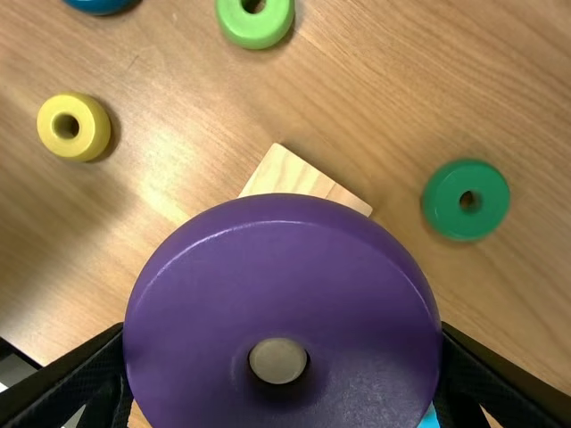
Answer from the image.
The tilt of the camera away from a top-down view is 9°.
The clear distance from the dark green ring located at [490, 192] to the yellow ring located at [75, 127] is 23.0 centimeters.
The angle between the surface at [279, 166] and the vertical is 86°.
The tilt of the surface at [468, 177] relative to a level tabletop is 1°.
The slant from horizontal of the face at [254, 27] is 4°.
